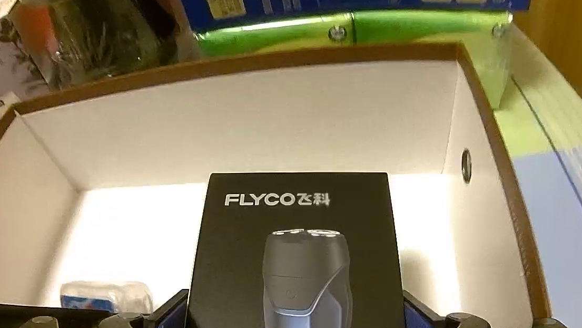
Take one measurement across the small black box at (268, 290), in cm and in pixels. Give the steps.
Actual size: about 7.0 cm
Edge pixels: (190, 291), (401, 289)
Size in pixels = sqrt((401 - 190)^2 + (291 - 289)^2) = 211 px
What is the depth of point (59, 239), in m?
0.309
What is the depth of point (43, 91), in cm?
31.6
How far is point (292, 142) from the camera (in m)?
0.269
